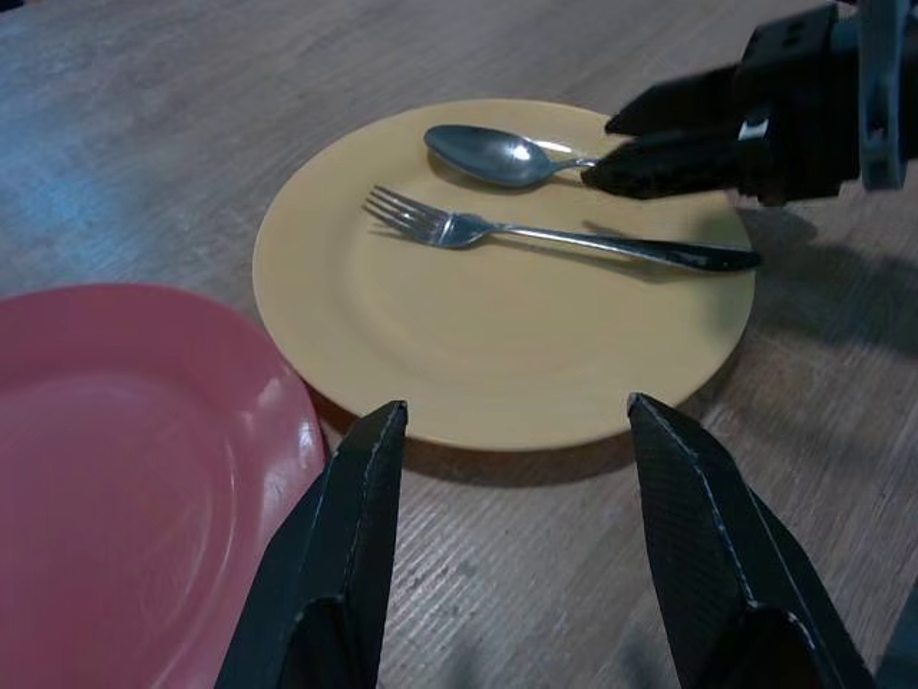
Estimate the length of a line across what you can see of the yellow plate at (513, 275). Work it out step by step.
Real span ~ 21.3 cm
Edge pixels: (254, 275), (752, 275)
Span in the image = 752 - 254 = 498 px
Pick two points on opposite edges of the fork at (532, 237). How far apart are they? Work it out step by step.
Real span ~ 17.3 cm
Edge pixels: (364, 208), (725, 271)
Span in the image = sqrt((725 - 364)**2 + (271 - 208)**2) = 366 px
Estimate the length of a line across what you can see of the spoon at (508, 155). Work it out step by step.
Real span ~ 2.8 cm
Edge pixels: (501, 184), (513, 135)
Span in the image = sqrt((513 - 501)**2 + (184 - 135)**2) = 50 px
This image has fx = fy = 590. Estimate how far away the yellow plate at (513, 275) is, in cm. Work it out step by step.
Depth = focal length * real span / span in the image = 590 * 21.3 / 498 = 25.2 cm
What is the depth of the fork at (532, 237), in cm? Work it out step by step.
Depth = focal length * real span / span in the image = 590 * 17.3 / 366 = 27.9 cm
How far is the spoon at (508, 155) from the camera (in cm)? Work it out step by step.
Depth = focal length * real span / span in the image = 590 * 2.8 / 50 = 33.0 cm
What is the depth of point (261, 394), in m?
0.221
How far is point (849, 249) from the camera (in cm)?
29.1
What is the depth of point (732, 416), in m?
0.237
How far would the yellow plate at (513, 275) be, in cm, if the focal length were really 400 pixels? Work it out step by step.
Depth = focal length * real span / span in the image = 400 * 21.3 / 498 = 17.1 cm
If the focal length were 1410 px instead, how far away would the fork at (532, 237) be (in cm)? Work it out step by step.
Depth = focal length * real span / span in the image = 1410 * 17.3 / 366 = 66.6 cm
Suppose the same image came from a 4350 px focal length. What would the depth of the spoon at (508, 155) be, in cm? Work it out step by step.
Depth = focal length * real span / span in the image = 4350 * 2.8 / 50 = 243.6 cm
